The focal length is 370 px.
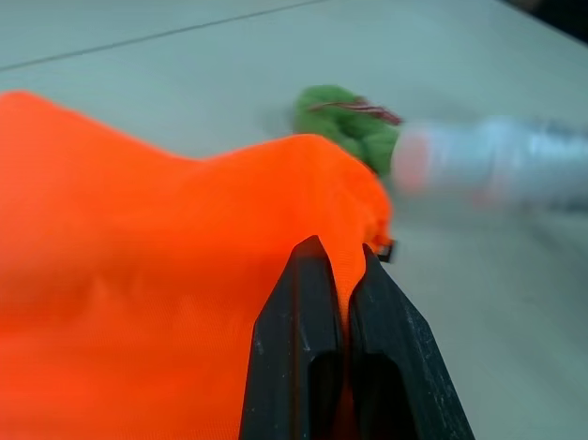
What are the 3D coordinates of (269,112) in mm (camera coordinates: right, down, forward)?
(-17, -74, 254)

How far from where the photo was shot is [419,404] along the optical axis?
5.5cm

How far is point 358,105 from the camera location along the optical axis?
0.771ft

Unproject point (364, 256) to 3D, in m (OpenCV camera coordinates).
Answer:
(0.014, 0.008, 0.075)

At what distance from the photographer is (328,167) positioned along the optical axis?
0.105 meters

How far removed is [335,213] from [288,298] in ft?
0.083

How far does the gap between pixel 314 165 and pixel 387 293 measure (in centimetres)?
5.0

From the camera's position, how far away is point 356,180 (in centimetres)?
10.4

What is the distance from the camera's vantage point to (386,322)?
0.064 meters

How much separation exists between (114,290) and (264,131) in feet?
0.499

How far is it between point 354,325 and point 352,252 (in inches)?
0.64

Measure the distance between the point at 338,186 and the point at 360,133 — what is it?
0.458 feet

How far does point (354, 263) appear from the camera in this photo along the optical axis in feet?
0.242

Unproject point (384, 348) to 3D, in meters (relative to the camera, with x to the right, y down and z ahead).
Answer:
(0.015, 0.021, 0.060)

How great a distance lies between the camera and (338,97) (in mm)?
237

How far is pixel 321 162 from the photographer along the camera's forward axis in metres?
0.107

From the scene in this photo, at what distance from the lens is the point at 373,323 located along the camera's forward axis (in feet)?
0.210
